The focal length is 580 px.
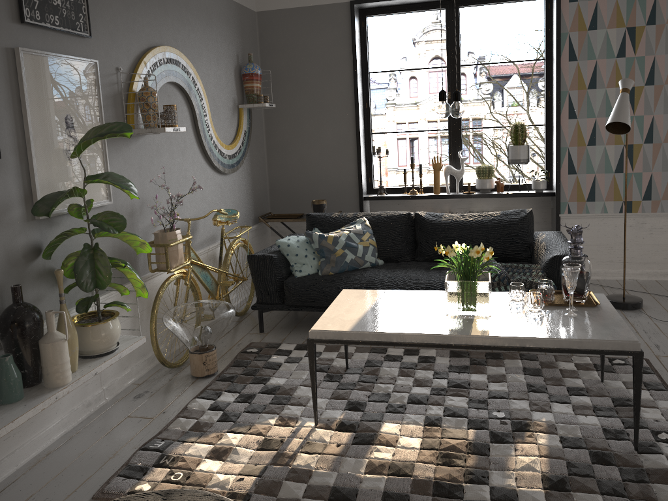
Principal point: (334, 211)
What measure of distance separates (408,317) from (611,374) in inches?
51.0

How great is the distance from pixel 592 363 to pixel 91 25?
3448 millimetres

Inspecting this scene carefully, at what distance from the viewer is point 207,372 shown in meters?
3.48

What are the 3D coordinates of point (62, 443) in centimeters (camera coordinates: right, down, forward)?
(-132, 113, 281)

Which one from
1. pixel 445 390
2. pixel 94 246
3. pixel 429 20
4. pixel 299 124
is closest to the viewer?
pixel 94 246

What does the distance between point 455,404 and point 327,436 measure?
0.70 m

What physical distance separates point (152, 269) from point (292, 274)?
1026 mm

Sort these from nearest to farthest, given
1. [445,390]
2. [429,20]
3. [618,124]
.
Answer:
1. [445,390]
2. [618,124]
3. [429,20]

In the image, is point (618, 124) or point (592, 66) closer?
point (618, 124)

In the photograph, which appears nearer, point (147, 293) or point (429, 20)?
point (147, 293)

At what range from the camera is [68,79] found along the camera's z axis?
9.79 feet

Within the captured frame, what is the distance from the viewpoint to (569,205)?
5.17 m

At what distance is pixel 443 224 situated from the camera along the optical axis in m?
4.35

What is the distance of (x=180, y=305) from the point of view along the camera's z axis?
139 inches

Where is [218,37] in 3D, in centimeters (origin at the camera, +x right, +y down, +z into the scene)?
(-96, -143, 477)

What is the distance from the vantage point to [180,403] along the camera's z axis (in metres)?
3.17

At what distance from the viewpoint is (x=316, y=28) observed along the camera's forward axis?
5.48m

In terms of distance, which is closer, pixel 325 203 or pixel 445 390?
pixel 445 390

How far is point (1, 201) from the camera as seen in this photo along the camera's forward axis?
2.58 metres

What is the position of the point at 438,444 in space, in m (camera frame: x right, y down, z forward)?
(0.47, 1.05, 2.59)

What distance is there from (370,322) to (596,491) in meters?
1.15

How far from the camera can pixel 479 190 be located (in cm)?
553

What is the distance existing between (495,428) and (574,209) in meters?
3.02
